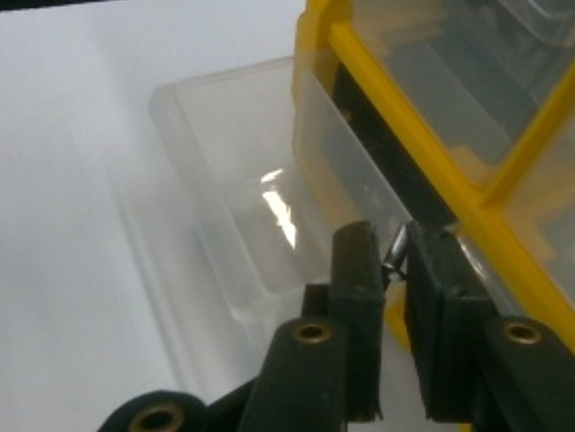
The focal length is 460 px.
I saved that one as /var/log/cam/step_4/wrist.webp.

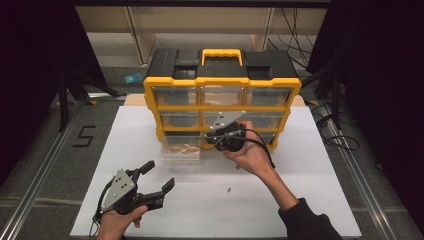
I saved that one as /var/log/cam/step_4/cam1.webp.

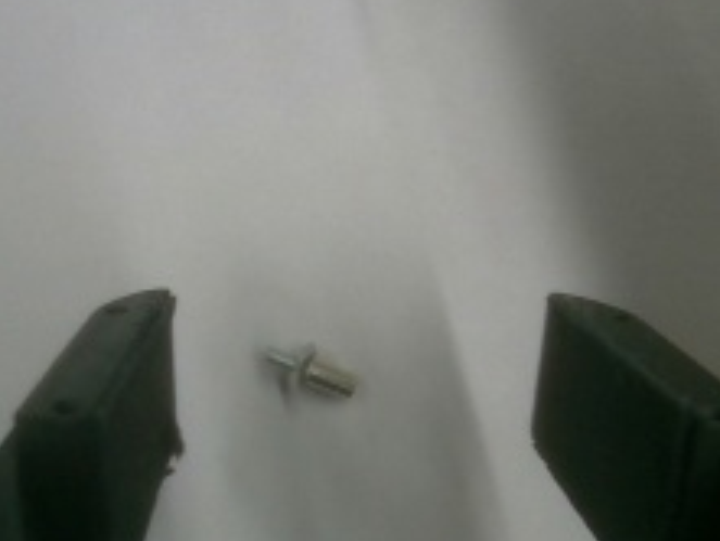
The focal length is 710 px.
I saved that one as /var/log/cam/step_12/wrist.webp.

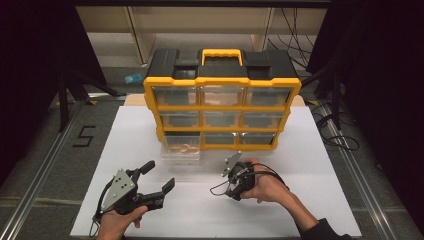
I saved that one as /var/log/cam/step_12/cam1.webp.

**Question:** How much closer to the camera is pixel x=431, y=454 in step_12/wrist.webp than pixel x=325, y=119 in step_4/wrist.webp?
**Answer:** 106 mm

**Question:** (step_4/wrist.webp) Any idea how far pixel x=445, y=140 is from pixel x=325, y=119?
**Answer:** 68 mm

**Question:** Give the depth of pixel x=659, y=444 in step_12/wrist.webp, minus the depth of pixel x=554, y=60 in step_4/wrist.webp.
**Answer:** -54 mm

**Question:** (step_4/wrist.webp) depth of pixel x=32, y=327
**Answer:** 255 mm

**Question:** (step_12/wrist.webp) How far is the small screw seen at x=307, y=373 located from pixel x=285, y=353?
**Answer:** 5 mm

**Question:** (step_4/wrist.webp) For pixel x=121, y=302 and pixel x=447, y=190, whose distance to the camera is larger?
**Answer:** pixel x=121, y=302

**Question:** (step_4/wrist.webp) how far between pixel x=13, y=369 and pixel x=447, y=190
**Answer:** 226 mm

